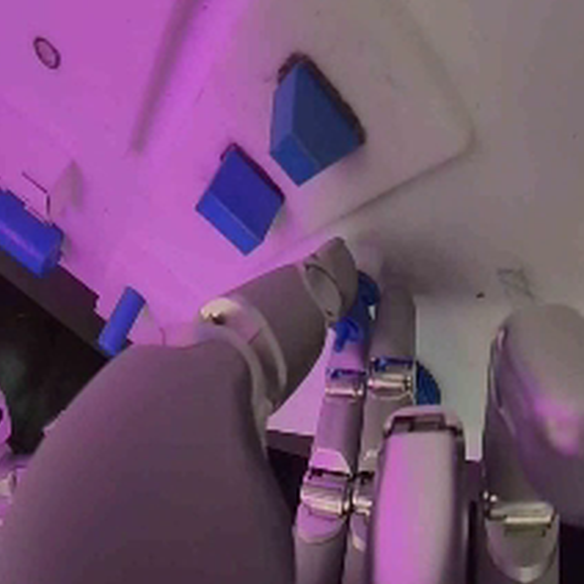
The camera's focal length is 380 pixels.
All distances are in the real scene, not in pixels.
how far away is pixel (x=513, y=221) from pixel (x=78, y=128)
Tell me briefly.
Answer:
Close to 16.7 cm.
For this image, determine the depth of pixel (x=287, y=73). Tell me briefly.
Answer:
9.1 cm from the camera.
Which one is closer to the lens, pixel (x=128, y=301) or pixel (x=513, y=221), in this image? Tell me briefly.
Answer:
Pixel (x=513, y=221) sits closer.
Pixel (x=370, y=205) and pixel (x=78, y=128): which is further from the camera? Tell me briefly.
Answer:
Pixel (x=78, y=128), it's more distant.
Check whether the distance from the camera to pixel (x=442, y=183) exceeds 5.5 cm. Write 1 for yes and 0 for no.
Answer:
1
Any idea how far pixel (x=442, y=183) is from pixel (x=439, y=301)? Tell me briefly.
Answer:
Roughly 4.4 cm.
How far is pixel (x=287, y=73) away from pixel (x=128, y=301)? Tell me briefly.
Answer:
Best guess: 18.4 cm.
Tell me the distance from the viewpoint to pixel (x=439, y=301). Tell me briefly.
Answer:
Around 13.2 cm.
